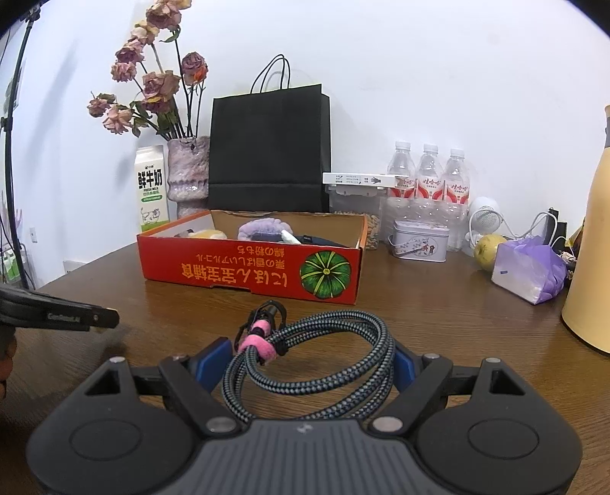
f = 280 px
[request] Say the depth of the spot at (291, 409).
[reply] 18.4 centimeters
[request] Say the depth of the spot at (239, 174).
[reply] 55.4 centimeters
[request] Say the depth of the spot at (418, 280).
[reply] 41.1 centimeters
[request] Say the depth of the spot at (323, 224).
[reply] 53.1 centimeters
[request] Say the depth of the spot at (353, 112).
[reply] 55.4 centimeters
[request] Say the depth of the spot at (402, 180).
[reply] 45.5 centimeters
